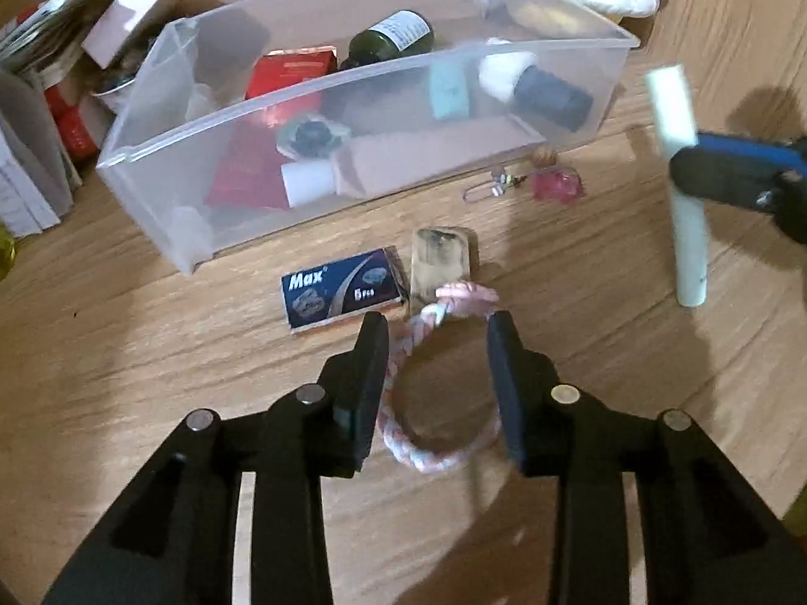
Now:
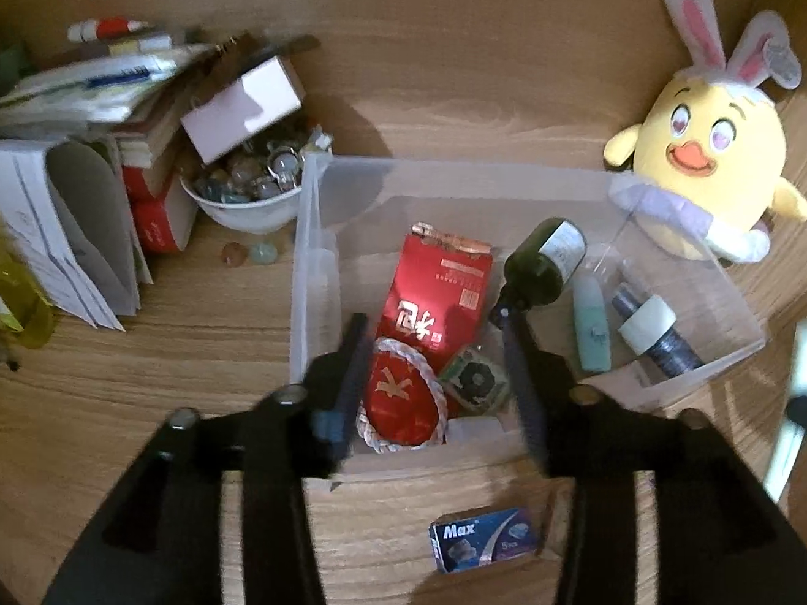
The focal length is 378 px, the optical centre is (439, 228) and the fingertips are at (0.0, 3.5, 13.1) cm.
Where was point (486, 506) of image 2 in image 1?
[336, 257]
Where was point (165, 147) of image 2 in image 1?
[73, 66]
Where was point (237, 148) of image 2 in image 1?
[125, 50]
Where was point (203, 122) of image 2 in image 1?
[95, 37]
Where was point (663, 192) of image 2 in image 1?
out of view
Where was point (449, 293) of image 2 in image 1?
[290, 84]
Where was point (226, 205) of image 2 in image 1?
[120, 87]
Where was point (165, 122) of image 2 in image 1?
[71, 49]
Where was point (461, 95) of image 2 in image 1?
out of view
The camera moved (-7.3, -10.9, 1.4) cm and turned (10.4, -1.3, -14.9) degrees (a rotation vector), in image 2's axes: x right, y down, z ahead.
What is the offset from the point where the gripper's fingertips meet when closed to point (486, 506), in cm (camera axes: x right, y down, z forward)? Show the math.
Same point in image 1: (336, 257)
Lens distortion: too large to triangulate
Depth by eye ≈ 15.1 cm
Right of the camera ≈ 2.4 cm
Down from the camera ≈ 14.0 cm
From the fingertips = (right, down, depth) - fingertips = (2.4, 14.0, 15.1) - (0.0, 3.5, 13.1) = (2.4, 10.5, 2.0) cm
Would closing now pinch that exact spot? no
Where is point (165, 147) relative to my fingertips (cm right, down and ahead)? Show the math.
Same point in image 1: (73, 66)
Lens distortion: too large to triangulate
Depth by eye ≈ 18.1 cm
Right of the camera ≈ -16.7 cm
Down from the camera ≈ -4.9 cm
From the fingertips = (right, down, depth) - fingertips = (-16.7, -4.9, 18.1) - (0.0, 3.5, 13.1) = (-16.7, -8.4, 5.0) cm
Would closing now pinch that exact spot? no
